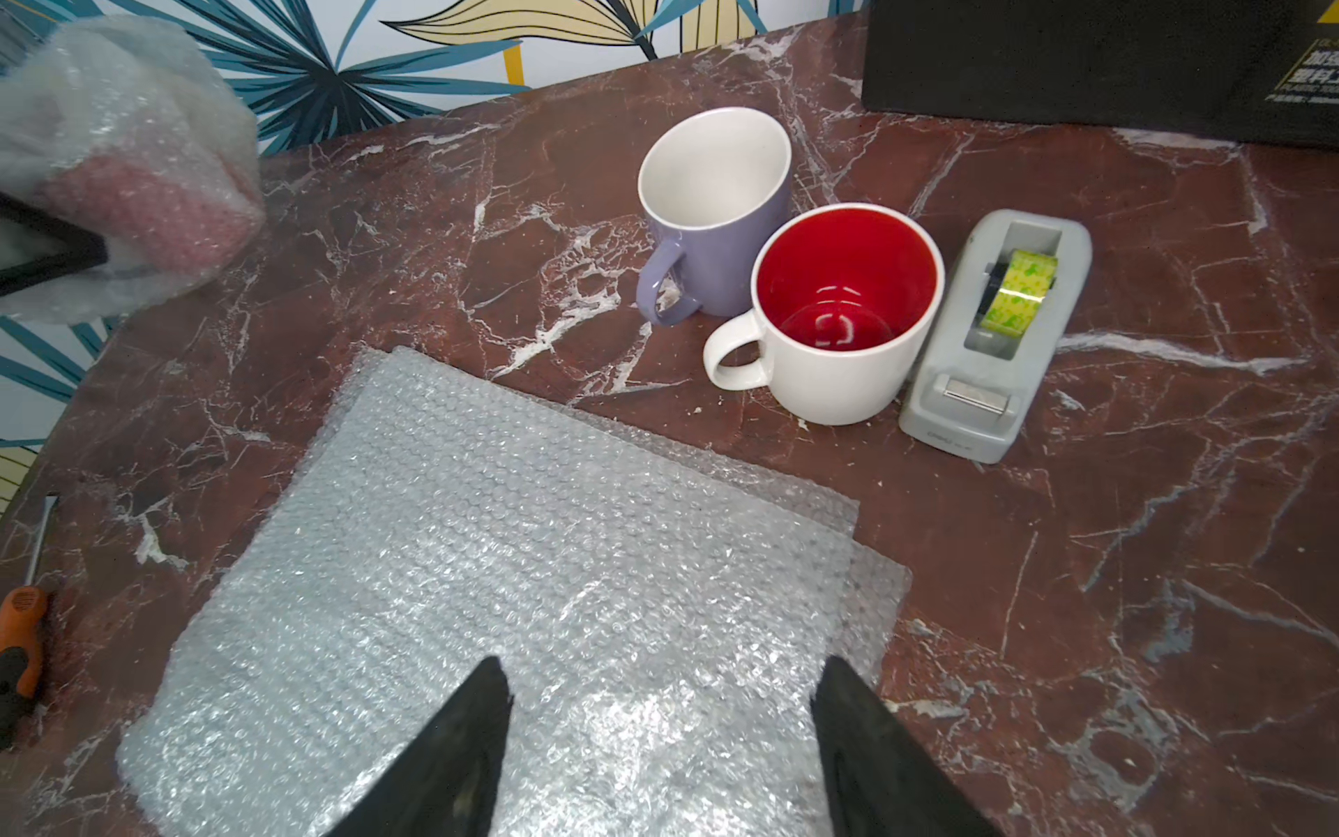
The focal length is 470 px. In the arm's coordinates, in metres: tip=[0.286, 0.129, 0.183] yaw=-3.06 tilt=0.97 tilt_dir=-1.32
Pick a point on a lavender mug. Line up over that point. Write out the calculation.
Lavender mug: pixel (713, 178)
Spot straight below the gripper: (742, 680)
Gap right in the picture: about 0.009 m, after correcting for the viewing angle (in raw pixels, the point is left of the landing spot)
Gap up in the picture: about 0.269 m
Picture right, in the arm's axes = (cos(yaw), sin(yaw)) = (cos(-3.06), sin(-3.06)) = (-0.997, -0.082)
Picture up, in the arm's axes = (-sin(yaw), cos(yaw)) = (0.082, -0.997)
Move = gap right * picture right + gap up * picture up = 0.009 * (-0.997, -0.082) + 0.269 * (0.082, -0.997) = (0.013, -0.269) m
Goal = tip + move = (0.286, 0.129) + (0.013, -0.269) = (0.299, -0.140) m
Distance to move = sqrt(0.013^2 + (-0.269)^2) = 0.269 m
Already lined up (within 0.02 m)? 0.269 >= 0.02, so no
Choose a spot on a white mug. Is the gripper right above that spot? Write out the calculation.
White mug: pixel (848, 268)
Spot straight below the gripper: (742, 680)
Gap right in the picture: about 0.080 m
Gap up in the picture: about 0.188 m
Picture right, in the arm's axes = (cos(yaw), sin(yaw)) = (cos(-3.06), sin(-3.06)) = (-0.997, -0.082)
Picture up, in the arm's axes = (-sin(yaw), cos(yaw)) = (0.082, -0.997)
Move = gap right * picture right + gap up * picture up = 0.080 * (-0.997, -0.082) + 0.188 * (0.082, -0.997) = (-0.064, -0.194) m
Goal = tip + move = (0.286, 0.129) + (-0.064, -0.194) = (0.222, -0.065) m
Distance to move = sqrt((-0.064)^2 + (-0.194)^2) = 0.204 m
Lined up (within 0.02 m)? 0.204 >= 0.02, so no
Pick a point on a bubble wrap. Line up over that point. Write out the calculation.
Bubble wrap: pixel (471, 527)
Spot straight below the gripper: (742, 680)
Gap right in the picture: about -0.170 m
Gap up in the picture: about 0.082 m
Picture right, in the arm's axes = (cos(yaw), sin(yaw)) = (cos(-3.06), sin(-3.06)) = (-0.997, -0.082)
Picture up, in the arm's axes = (-sin(yaw), cos(yaw)) = (0.082, -0.997)
Move = gap right * picture right + gap up * picture up = -0.170 * (-0.997, -0.082) + 0.082 * (0.082, -0.997) = (0.176, -0.068) m
Goal = tip + move = (0.286, 0.129) + (0.176, -0.068) = (0.462, 0.061) m
Distance to move = sqrt(0.176^2 + (-0.068)^2) = 0.189 m
Already lined up (within 0.02 m)? 0.189 >= 0.02, so no
